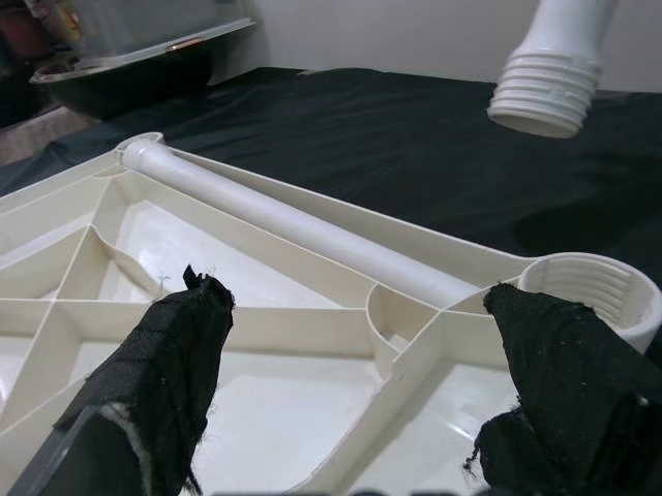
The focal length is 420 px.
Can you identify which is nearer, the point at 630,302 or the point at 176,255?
the point at 630,302

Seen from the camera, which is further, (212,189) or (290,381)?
(212,189)

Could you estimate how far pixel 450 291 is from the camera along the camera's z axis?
0.711ft

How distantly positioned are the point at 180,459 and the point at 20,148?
3.449 feet

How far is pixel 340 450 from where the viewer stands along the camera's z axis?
0.512 feet

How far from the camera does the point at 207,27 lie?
30.31 inches

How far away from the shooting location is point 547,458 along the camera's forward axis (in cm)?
7.8

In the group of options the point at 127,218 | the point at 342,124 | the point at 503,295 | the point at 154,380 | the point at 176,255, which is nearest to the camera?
the point at 154,380

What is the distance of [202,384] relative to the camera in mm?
83

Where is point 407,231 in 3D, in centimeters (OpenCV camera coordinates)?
(4.4, -1.1, 26.0)

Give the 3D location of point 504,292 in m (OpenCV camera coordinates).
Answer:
(0.040, 0.010, 0.100)

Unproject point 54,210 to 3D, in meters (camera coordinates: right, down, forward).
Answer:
(-0.284, -0.040, 0.419)

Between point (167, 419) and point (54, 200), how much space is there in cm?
44.5

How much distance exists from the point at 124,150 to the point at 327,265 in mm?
359

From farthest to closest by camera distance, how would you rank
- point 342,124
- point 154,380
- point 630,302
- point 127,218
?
1. point 342,124
2. point 127,218
3. point 630,302
4. point 154,380

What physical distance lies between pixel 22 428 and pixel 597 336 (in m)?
0.239

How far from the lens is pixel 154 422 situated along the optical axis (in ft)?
0.214

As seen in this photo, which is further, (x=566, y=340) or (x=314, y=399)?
(x=314, y=399)

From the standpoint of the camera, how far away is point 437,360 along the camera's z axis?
0.197m

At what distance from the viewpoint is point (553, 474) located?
0.075 metres

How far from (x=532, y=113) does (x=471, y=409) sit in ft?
0.534

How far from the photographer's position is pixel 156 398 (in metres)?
0.066
